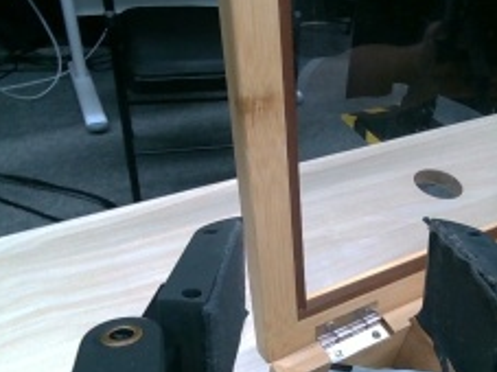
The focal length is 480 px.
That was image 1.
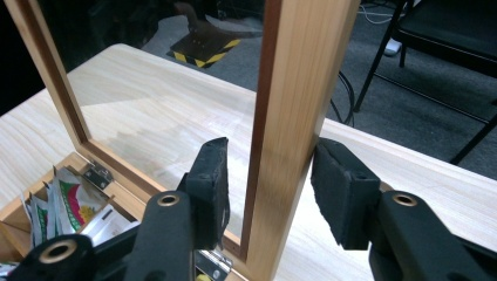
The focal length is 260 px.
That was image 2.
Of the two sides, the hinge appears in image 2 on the left.
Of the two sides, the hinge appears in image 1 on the right.
